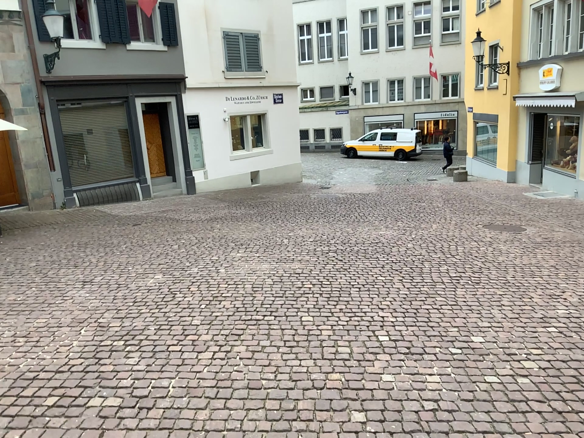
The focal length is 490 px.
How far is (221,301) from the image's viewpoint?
4.83m

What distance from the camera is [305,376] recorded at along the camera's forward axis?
10.5 feet

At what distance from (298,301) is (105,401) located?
233 cm

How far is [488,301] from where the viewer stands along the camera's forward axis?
4.83m

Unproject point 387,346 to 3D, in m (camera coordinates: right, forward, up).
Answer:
(0.76, 3.68, -0.97)

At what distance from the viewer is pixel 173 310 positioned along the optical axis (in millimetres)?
4543

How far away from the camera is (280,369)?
10.8ft

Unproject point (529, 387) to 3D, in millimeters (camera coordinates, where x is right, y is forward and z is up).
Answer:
(1522, 3053, -1059)

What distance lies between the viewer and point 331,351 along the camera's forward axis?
11.8 feet

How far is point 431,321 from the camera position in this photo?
4.25m

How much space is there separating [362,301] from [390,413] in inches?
84.2

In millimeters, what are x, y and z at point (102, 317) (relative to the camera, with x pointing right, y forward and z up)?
(-1649, 4348, -876)

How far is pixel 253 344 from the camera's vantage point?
372 centimetres

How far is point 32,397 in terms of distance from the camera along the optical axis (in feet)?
9.51

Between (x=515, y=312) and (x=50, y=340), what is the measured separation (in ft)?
13.2

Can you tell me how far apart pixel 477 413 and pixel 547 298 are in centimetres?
259
